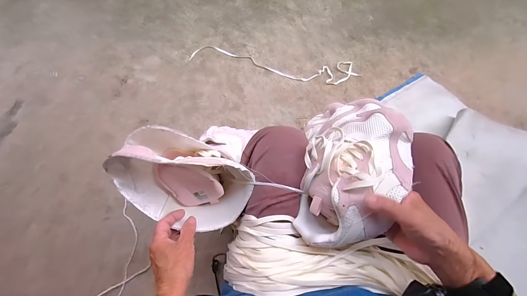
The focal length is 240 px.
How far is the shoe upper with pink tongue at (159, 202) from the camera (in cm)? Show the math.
Edge pixels: (107, 173), (252, 173)
True size ≈ 24.0 cm
Size in pixels = 252 - 107 = 145 px
Distance from the camera = focal length · true size / size in pixels = 240 · 24.0 / 145 = 39.7 cm
